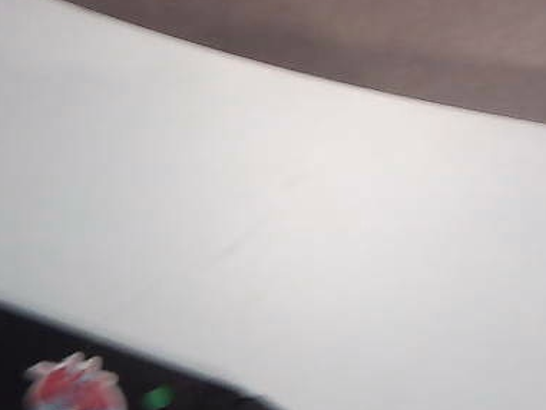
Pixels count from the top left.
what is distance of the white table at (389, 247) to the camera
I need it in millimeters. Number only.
362
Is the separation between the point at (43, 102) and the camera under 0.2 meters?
nope
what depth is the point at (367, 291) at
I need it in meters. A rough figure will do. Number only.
0.35
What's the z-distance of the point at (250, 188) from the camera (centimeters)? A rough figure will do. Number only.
38
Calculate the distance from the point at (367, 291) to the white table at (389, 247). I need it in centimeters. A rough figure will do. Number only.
3
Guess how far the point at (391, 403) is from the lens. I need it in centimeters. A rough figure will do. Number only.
33
